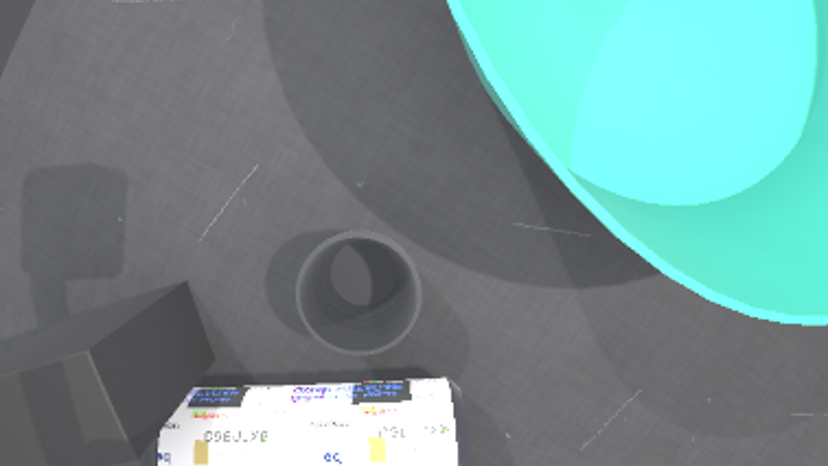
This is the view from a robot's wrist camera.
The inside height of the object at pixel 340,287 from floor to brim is 36 mm.
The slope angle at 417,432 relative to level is 50 deg.
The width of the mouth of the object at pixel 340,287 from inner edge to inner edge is 42 mm.
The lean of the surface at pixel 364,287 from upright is 90 deg.
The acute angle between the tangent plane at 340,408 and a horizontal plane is 72 deg.
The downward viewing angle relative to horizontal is 81 deg.
